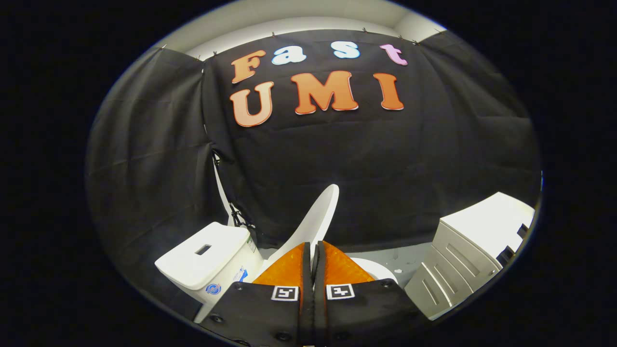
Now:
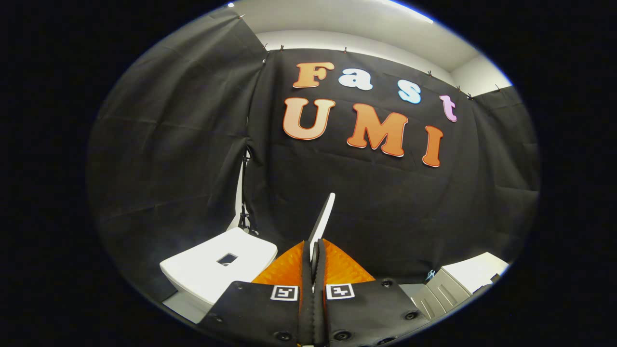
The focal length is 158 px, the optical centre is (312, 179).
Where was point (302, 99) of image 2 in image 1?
[244, 90]
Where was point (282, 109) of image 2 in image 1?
[230, 105]
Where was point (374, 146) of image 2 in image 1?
[324, 107]
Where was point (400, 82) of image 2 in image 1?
[333, 44]
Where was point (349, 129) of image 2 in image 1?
[294, 100]
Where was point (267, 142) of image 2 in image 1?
[230, 140]
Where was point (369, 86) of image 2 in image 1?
[303, 56]
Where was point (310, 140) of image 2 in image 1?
[263, 123]
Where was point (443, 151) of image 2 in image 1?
[402, 92]
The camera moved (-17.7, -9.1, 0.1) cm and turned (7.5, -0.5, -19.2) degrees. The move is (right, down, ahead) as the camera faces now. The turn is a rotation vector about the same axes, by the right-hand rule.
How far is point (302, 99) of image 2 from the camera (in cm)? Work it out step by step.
In image 1: (244, 90)
Lens distortion: too large to triangulate
Depth: about 104.2 cm
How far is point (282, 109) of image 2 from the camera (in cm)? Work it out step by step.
In image 1: (230, 105)
Lens distortion: too large to triangulate
Depth: about 109.1 cm
